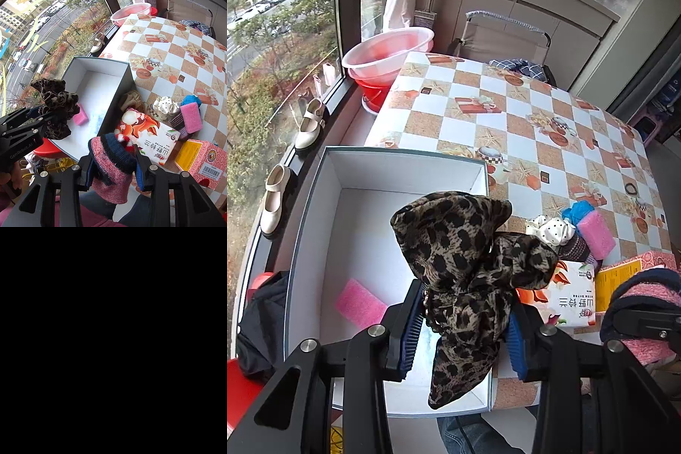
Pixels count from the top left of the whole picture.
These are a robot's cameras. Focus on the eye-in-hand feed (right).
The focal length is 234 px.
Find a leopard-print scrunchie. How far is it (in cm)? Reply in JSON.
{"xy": [467, 257], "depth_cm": 8.7}
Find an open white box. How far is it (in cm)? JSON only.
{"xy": [407, 166], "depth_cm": 28.5}
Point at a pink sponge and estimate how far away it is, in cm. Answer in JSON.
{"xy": [361, 308], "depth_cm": 25.4}
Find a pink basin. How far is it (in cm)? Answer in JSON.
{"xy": [387, 50], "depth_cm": 84.0}
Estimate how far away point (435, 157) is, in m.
0.271
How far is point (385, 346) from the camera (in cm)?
7.3
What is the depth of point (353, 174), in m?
0.294
